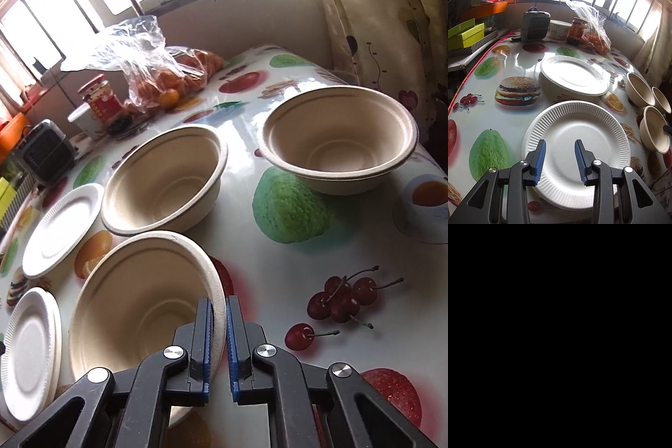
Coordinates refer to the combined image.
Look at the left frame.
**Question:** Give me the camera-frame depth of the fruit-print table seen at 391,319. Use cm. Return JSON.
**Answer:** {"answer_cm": 11.6}

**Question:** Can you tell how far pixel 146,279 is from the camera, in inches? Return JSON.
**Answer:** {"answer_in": 6.7}

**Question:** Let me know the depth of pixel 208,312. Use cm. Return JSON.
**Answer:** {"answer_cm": 10.4}

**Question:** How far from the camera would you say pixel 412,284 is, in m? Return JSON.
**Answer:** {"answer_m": 0.121}

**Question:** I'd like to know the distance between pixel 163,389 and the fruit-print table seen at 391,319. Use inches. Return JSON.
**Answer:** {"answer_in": 5.4}

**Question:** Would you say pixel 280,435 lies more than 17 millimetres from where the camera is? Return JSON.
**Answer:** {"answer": true}

